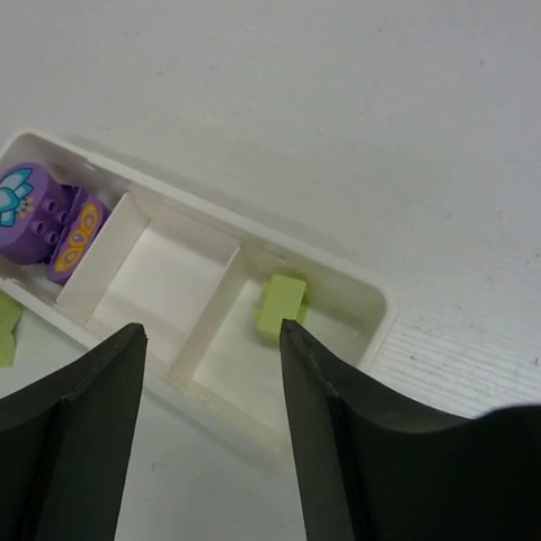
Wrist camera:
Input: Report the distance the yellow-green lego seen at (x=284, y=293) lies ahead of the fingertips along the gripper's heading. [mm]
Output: 62
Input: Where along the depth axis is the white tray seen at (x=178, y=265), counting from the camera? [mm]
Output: 297
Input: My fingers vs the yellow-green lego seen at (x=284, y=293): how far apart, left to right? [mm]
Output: 36 to the right
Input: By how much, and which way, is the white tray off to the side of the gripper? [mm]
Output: 27 to the left
